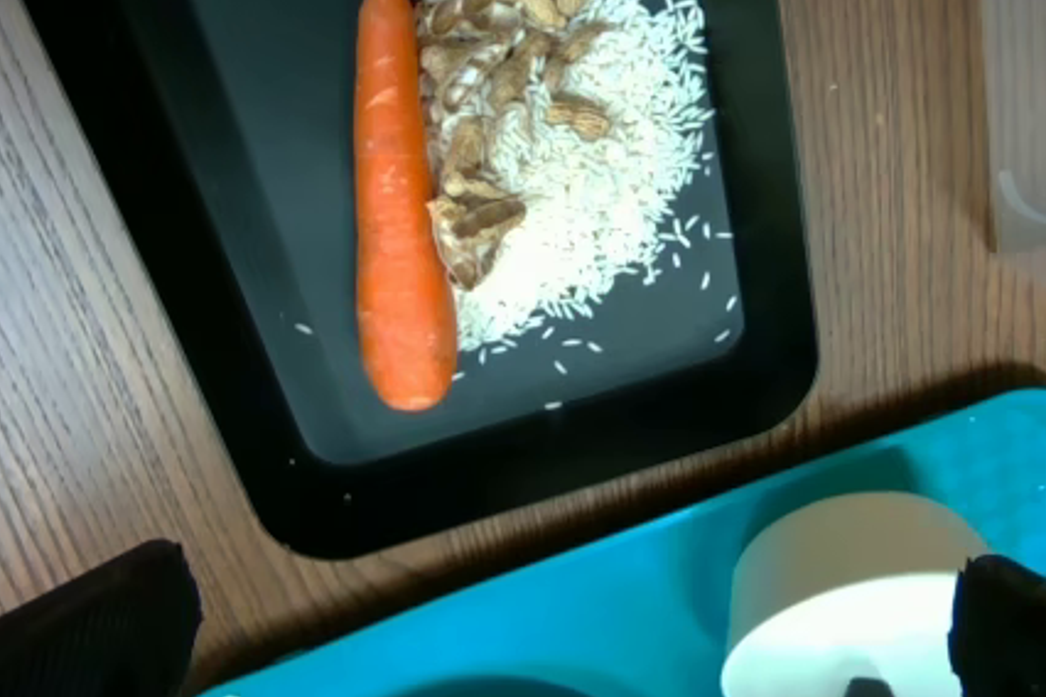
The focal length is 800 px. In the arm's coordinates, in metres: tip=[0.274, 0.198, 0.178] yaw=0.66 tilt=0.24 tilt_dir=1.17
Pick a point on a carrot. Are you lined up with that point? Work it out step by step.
Carrot: pixel (403, 285)
Where the gripper would land: (463, 243)
Gap right in the image ≈ -0.018 m
Gap up in the image ≈ -0.012 m
Image right, in the arm's axes = (cos(yaw), sin(yaw)) = (cos(0.66), sin(0.66)) = (0.790, 0.613)
Image up, in the arm's axes = (-sin(yaw), cos(yaw)) = (-0.613, 0.790)
Move = gap right * image right + gap up * image up = -0.018 * (0.790, 0.613) + (-0.012) * (-0.613, 0.790) = (-0.007, -0.021) m
New position = tip + move = (0.274, 0.198) + (-0.007, -0.021) = (0.267, 0.177) m
Distance to move = sqrt((-0.007)^2 + (-0.021)^2) = 0.022 m
Lined up (within 0.02 m)? 0.022 >= 0.02, so no
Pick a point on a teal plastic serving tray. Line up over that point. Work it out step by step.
Teal plastic serving tray: pixel (588, 636)
Where the gripper would land: (463, 243)
Gap right in the image ≈ 0.048 m
Gap up in the image ≈ -0.181 m
Image right, in the arm's axes = (cos(yaw), sin(yaw)) = (cos(0.66), sin(0.66)) = (0.790, 0.613)
Image up, in the arm's axes = (-sin(yaw), cos(yaw)) = (-0.613, 0.790)
Move = gap right * image right + gap up * image up = 0.048 * (0.790, 0.613) + (-0.181) * (-0.613, 0.790) = (0.149, -0.114) m
New position = tip + move = (0.274, 0.198) + (0.149, -0.114) = (0.423, 0.084) m
Distance to move = sqrt(0.149^2 + (-0.114)^2) = 0.188 m
Lined up to begin with (within 0.02 m)? 0.188 >= 0.02, so no
